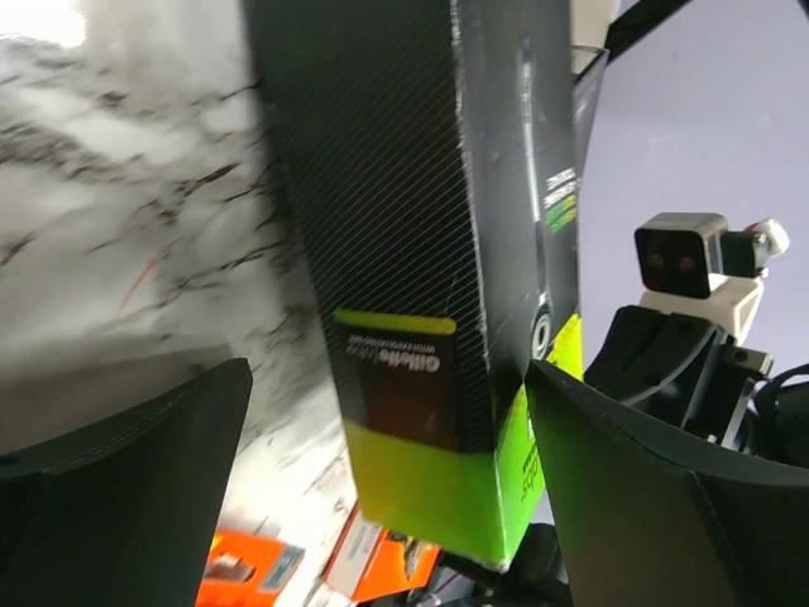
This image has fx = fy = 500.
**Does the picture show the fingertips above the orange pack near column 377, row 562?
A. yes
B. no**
A.

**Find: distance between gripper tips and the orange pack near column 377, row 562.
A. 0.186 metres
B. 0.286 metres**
A.

